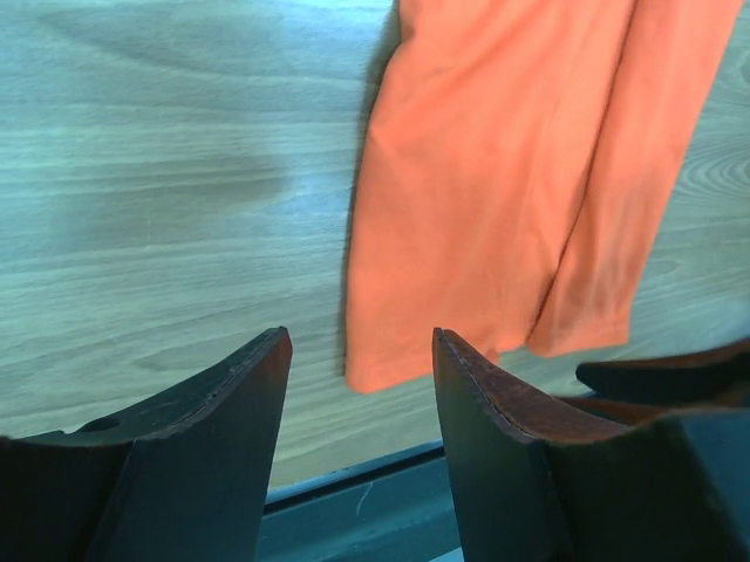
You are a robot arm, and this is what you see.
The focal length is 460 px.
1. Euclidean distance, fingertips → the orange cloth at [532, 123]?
16.4 cm
